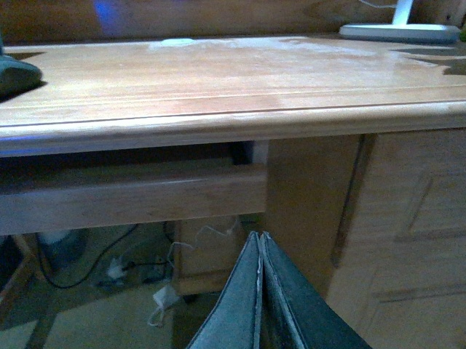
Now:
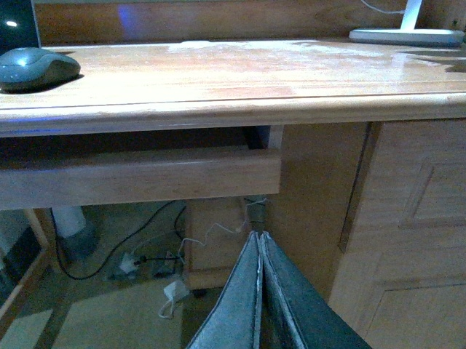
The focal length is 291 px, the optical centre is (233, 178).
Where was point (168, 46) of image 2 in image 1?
[148, 45]
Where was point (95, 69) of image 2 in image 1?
[63, 74]
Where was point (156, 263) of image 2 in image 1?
[145, 268]
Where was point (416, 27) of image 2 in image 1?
[408, 22]
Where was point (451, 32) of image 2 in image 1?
[445, 27]
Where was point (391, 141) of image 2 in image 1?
[387, 153]
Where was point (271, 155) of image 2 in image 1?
[255, 172]
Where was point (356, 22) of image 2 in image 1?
[346, 16]
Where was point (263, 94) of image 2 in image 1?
[246, 105]
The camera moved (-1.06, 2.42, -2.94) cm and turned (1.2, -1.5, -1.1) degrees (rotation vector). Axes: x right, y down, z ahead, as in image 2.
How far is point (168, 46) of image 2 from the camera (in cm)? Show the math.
Match in image 1: (148, 45)
Lens distortion: small
Corrected for the turn = (148, 45) rotated by (-1.2, 1.5, 1.1) degrees = (159, 52)
Shift in x = 159 - 168 = -9 px, too small to triangulate
Depth by eye ≈ 58.9 cm
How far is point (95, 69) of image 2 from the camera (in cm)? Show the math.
Match in image 1: (63, 74)
Lens distortion: small
Corrected for the turn = (63, 74) rotated by (-1.2, 1.5, 1.1) degrees = (76, 79)
Shift in x = 76 - 95 = -19 px
Pixels from centre = 76 - 233 = -157 px
Depth = (focal length * move right - pixels from centre * move ahead) / shift = (291 * (-1.06) - (-157) * (-2.94)) / (-19) = (-308.46 - 461.58) / (-19) = -770.04 / (-19) = 40.5 cm
